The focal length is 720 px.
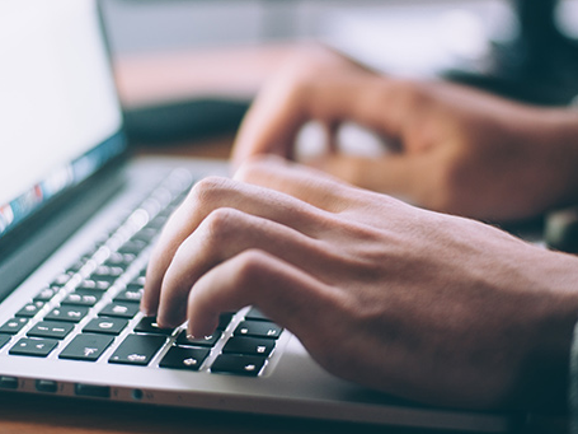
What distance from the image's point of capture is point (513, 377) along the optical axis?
32cm

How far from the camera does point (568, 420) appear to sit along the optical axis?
35 cm

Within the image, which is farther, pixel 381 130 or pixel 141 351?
pixel 381 130

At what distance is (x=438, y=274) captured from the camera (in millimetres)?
355

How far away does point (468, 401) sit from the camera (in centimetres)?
32

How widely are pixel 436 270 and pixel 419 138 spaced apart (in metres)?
0.25

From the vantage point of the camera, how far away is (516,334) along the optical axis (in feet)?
1.08

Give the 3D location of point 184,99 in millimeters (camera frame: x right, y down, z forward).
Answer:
(-134, -150, 914)

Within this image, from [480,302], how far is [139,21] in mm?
1446

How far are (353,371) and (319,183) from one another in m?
0.15

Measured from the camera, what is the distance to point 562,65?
963mm

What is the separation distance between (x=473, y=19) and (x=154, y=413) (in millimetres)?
983

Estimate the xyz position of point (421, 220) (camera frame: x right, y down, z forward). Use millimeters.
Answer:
(74, 2, 401)

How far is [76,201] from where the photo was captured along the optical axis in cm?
60

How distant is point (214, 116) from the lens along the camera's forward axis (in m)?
0.90

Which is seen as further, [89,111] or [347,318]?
[89,111]

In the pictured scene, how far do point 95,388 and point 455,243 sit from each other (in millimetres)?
197

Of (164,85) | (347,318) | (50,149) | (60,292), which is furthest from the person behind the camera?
(164,85)

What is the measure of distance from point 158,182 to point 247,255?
1.19 ft

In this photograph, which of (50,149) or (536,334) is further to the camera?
(50,149)

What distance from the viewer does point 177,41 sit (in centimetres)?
165

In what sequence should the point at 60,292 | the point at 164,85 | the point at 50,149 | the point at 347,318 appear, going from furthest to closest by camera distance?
1. the point at 164,85
2. the point at 50,149
3. the point at 60,292
4. the point at 347,318

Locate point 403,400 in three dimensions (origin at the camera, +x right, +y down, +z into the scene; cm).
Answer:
(5, 8, 33)
